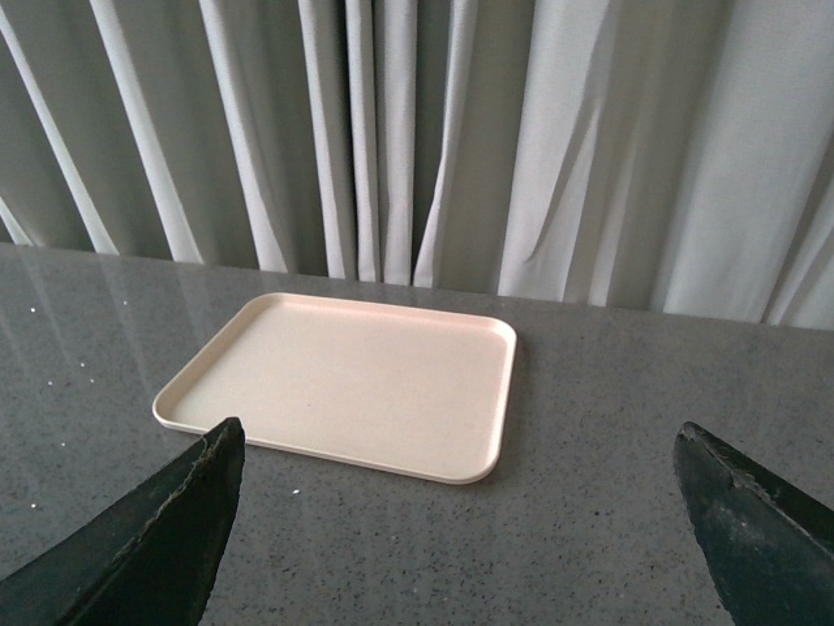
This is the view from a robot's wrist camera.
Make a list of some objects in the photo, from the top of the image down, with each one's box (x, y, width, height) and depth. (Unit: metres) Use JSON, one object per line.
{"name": "grey curtain", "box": [0, 0, 834, 329], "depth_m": 0.520}
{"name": "beige rectangular tray", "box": [154, 293, 362, 191], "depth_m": 0.484}

